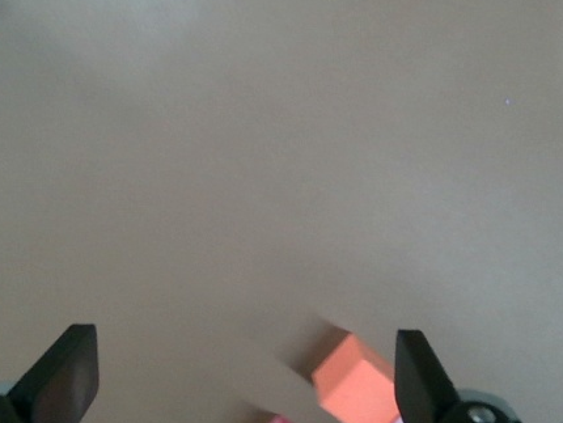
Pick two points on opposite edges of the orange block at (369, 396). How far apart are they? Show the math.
Actual size ≈ 8.4 cm
Opposite edges: (324, 360), (396, 418)
Apparent size = √((396 - 324)² + (418 - 360)²) = 92 px
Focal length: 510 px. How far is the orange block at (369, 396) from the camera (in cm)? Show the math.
Depth = focal length · actual size / apparent size = 510 · 8.4 / 92 = 46.6 cm
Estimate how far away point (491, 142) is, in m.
0.51
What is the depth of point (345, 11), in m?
0.49
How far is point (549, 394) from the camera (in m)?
0.53
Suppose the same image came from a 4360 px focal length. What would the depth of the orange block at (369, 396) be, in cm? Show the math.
Depth = focal length · actual size / apparent size = 4360 · 8.4 / 92 = 398.1 cm
